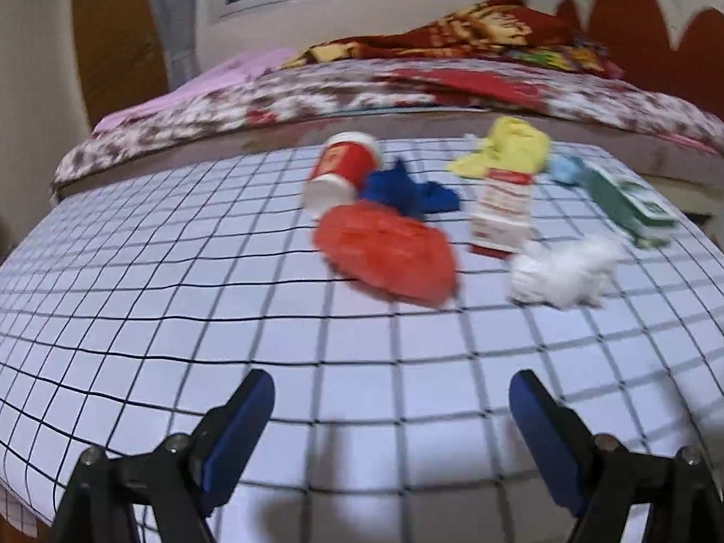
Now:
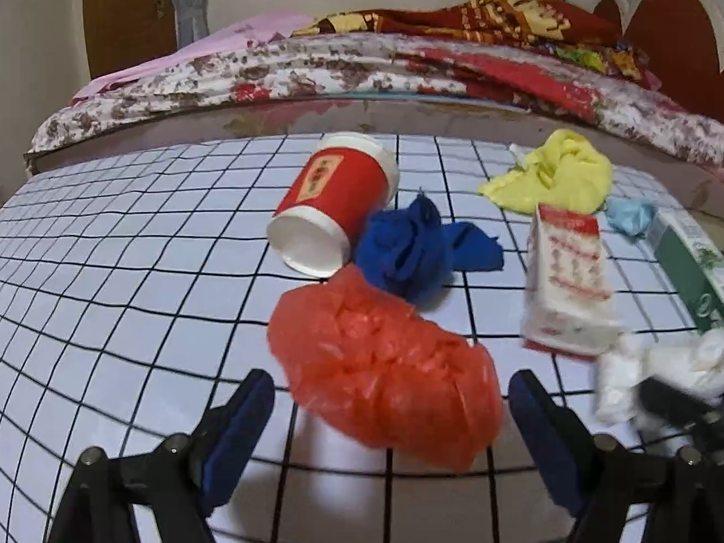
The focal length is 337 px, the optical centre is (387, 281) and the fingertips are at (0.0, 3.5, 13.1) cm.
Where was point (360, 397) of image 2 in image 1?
[370, 247]
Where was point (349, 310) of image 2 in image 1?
[361, 211]
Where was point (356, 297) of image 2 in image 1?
[365, 207]
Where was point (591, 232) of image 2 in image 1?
[529, 184]
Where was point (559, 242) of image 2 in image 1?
[497, 188]
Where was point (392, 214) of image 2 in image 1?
[382, 173]
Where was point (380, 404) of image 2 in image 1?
[382, 251]
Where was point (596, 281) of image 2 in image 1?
[519, 207]
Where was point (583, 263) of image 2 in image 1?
[512, 198]
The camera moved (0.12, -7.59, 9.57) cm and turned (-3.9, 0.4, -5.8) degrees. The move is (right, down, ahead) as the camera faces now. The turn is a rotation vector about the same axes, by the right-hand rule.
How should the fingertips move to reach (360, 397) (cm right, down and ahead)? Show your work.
In image 1: (370, 247)
Lens distortion: small
Without the rotation = (370, 247) rotated by (3.9, -0.4, 5.8) degrees = (372, 222)
Shift in y = 222 - 397 = -175 px
Pixels from centre = 222 - 281 = -59 px
Depth = (focal length × move down - pixels from centre × move ahead) / shift = (337 × (-7.59) - (-59) × 9.57) / (-175) = (-2557.83 - (-564.63)) / (-175) = -1993.2 / (-175) = 11.4 cm
Right of the camera ≈ -1.0 cm
Down from the camera ≈ 4.1 cm
From the fingertips = (right, down, depth) - fingertips = (-1.0, 4.1, 11.4) - (0.0, 3.5, 13.1) = (-1.0, 0.6, -1.7) cm
Between the fingers? yes
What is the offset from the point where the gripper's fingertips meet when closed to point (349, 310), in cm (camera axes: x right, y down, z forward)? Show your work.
In image 1: (361, 211)
Lens distortion: small
Without the rotation = (361, 211) rotated by (3.9, -0.4, 5.8) degrees = (367, 184)
Shift in y = 184 - 310 = -126 px
Pixels from centre = 184 - 281 = -97 px
Depth = (focal length × move down - pixels from centre × move ahead) / shift = (337 × (-7.59) - (-97) × 9.57) / (-126) = (-2557.83 - (-928.29)) / (-126) = -1629.54 / (-126) = 12.9 cm
Right of the camera = (x - centre x) × depth / focal length = (349 - 387) × 12.9 / 337 = -1.5 cm
Down from the camera = (y - centre y) × depth / focal length = (310 - 281) × 12.9 / 337 = 1.1 cm
From the fingertips = (right, down, depth) - fingertips = (-1.5, 1.1, 12.9) - (0.0, 3.5, 13.1) = (-1.5, -2.4, -0.2) cm
Between the fingers? no
